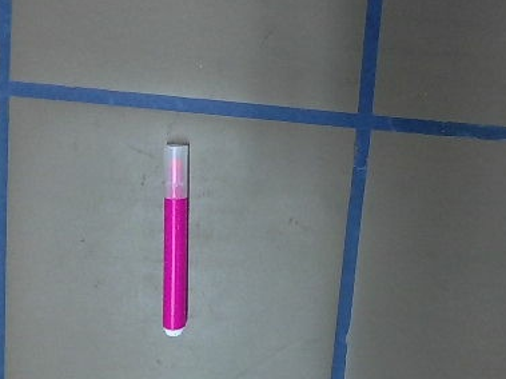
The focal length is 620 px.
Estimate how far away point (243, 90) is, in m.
0.399
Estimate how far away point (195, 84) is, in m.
0.397
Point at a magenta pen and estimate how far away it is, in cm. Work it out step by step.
Location: (175, 284)
Edge pixels: (175, 143), (175, 335)
Span in pixels = 335 − 143 = 192 px
Real span ≈ 13.0 cm
Depth = focal length × real span / span in pixels = 620 × 13.0 / 192 = 42.0 cm
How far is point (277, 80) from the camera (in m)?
0.399
